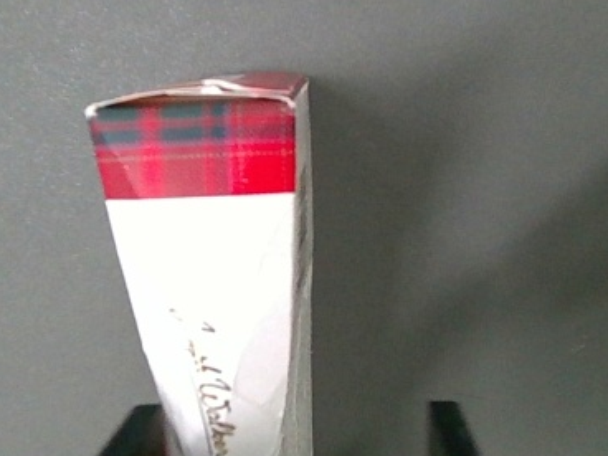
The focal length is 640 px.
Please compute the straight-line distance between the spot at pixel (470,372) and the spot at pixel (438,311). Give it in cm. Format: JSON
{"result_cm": 3}
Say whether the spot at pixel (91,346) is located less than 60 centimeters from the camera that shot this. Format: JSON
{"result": true}
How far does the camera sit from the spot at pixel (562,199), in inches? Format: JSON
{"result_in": 9}
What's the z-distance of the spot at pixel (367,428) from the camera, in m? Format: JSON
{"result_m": 0.24}
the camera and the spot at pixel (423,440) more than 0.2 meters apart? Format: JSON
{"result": true}
